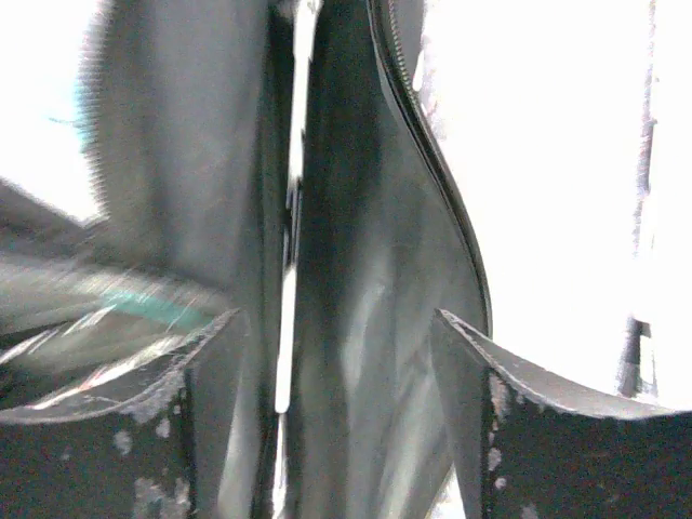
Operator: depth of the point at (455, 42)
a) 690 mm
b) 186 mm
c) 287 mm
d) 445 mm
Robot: c
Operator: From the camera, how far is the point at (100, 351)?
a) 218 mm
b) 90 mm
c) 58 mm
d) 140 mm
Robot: d
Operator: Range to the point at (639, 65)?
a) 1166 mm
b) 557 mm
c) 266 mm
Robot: c
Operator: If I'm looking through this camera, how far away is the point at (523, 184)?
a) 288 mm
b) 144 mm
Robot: a
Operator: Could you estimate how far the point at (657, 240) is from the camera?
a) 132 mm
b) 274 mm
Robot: b
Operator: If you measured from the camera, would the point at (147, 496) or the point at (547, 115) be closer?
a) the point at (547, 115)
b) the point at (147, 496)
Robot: b
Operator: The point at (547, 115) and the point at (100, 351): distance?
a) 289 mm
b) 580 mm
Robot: a
